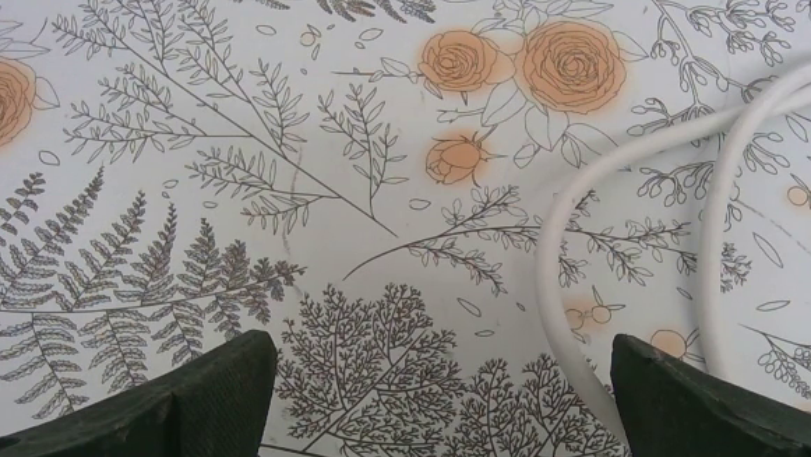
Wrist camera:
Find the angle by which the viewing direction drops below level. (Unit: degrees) 70
